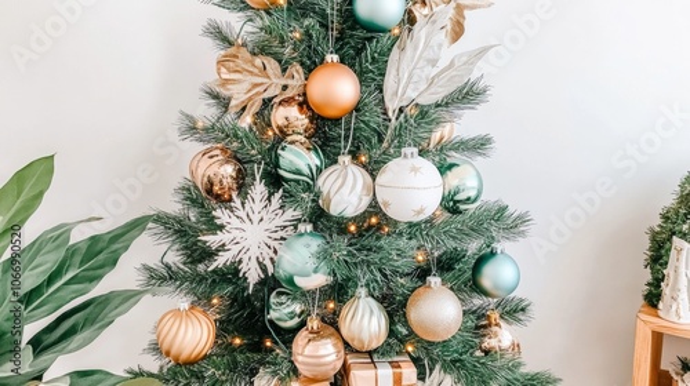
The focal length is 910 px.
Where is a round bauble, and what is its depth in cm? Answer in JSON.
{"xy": [409, 188], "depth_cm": 100.4}
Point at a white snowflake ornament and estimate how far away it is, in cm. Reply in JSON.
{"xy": [253, 232], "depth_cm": 107.1}
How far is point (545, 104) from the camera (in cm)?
134.8
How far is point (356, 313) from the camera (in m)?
1.051
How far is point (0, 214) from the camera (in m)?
0.827
